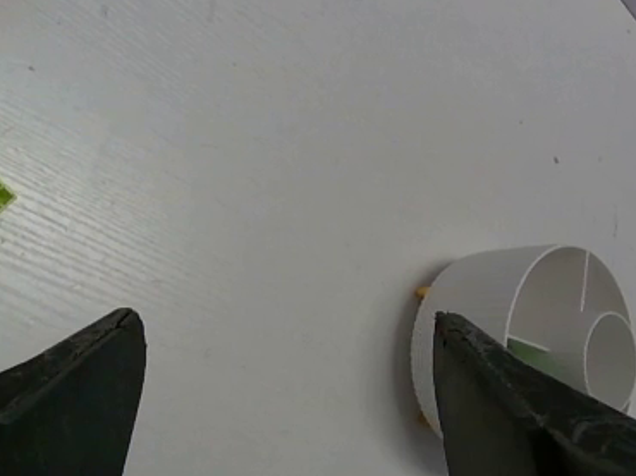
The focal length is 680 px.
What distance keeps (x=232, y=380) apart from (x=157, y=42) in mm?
193

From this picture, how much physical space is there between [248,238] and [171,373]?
0.09 m

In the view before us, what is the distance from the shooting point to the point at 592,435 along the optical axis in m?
0.08

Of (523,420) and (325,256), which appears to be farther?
(325,256)

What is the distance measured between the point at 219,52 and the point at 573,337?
26.9 centimetres

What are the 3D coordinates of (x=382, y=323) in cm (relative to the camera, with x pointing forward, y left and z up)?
(45.6, -4.3, -5.8)

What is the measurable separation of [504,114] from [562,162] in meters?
0.09

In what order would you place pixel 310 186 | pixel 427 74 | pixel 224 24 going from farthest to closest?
pixel 427 74 > pixel 310 186 > pixel 224 24

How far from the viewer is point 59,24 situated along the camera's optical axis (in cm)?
33.9

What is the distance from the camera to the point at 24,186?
32.2 centimetres

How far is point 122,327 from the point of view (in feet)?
0.44

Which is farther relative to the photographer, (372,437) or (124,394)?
(372,437)

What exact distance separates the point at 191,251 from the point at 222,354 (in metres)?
0.06

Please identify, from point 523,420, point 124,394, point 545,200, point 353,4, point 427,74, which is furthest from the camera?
point 545,200

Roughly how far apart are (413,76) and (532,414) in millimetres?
432

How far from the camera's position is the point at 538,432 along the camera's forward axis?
8.1cm

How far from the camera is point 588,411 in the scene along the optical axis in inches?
3.52

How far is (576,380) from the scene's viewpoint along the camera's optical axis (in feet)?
1.29

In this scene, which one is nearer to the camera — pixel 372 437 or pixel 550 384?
pixel 550 384

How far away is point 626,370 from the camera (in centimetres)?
42.9

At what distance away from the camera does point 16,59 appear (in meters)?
0.33

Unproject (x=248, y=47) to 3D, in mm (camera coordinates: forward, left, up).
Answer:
(408, 42, 115)

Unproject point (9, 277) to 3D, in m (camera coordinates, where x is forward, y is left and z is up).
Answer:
(0.314, 0.145, -0.019)
